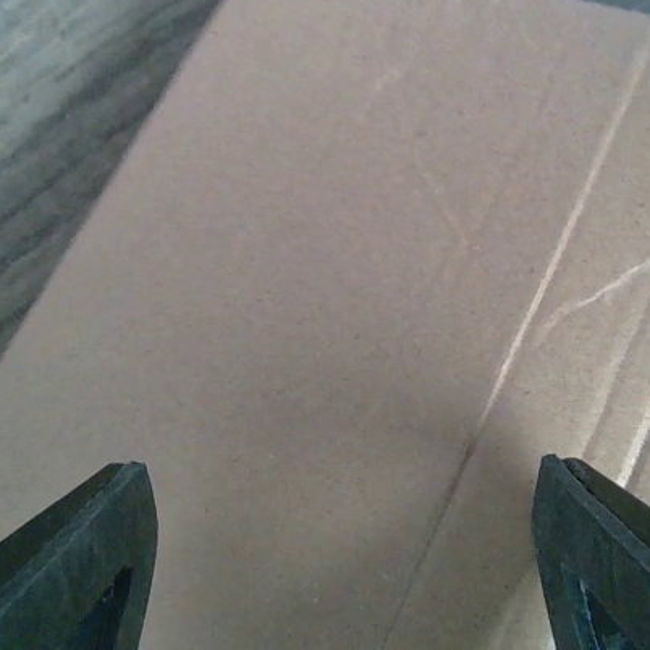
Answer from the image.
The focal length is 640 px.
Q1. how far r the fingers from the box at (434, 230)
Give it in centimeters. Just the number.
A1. 4.9

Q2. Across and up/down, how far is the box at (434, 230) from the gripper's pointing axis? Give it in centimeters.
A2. right by 1.6, up by 2.9

